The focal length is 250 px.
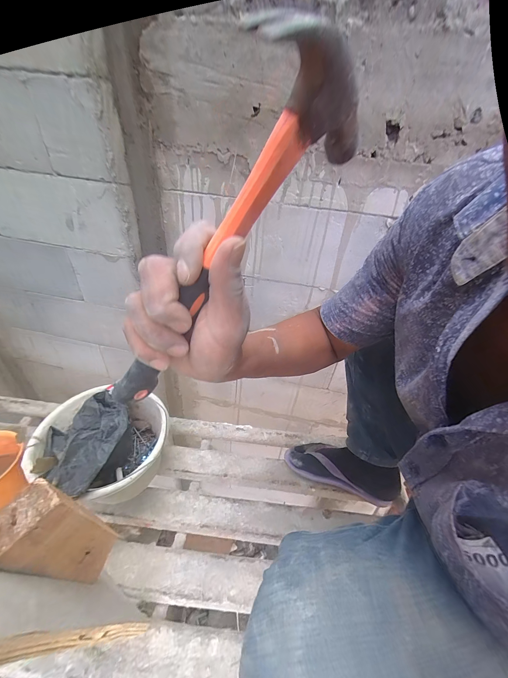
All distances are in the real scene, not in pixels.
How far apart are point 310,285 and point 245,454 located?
0.497 meters

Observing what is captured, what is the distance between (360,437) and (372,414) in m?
0.061

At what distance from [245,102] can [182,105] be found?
14.8 centimetres

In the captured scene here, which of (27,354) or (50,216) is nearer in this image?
(50,216)

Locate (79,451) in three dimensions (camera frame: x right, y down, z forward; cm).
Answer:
(-28.8, 18.5, 42.1)

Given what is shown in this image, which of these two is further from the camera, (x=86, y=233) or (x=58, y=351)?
(x=58, y=351)

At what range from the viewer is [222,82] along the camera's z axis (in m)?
0.538

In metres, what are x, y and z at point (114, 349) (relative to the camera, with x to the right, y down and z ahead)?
(-0.583, 0.044, 1.077)

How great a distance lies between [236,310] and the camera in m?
0.177

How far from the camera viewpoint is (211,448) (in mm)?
653

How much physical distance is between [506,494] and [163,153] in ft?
2.647

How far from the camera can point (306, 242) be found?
2.234 feet

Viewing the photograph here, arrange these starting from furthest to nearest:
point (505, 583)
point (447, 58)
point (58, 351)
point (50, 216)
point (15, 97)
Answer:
point (58, 351), point (50, 216), point (15, 97), point (447, 58), point (505, 583)

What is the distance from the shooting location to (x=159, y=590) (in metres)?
0.437

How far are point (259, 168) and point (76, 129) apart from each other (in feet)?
2.473

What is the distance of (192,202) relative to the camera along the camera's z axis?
0.677 meters

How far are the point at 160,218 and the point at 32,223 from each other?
0.426 m

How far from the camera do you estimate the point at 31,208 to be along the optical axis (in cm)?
76.6

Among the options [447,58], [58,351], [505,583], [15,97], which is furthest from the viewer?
[58,351]

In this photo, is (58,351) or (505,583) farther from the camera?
(58,351)

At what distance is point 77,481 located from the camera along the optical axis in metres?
0.401

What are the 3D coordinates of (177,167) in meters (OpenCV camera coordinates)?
(-0.191, -0.431, 0.648)

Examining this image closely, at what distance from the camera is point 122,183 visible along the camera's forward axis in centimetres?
68.8
